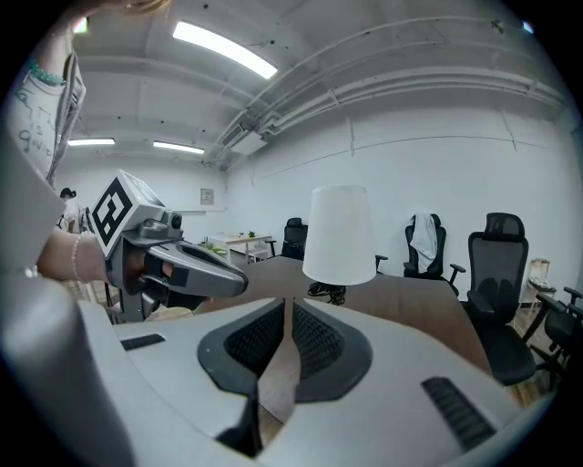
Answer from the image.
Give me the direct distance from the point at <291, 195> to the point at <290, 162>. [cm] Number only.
67.9
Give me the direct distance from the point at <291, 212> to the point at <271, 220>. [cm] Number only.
60.2
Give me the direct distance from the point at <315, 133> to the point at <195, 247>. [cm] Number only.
274.4
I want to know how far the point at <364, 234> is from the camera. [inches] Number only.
8.7
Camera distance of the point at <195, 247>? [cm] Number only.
15.5
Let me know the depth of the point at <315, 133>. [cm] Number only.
215.4
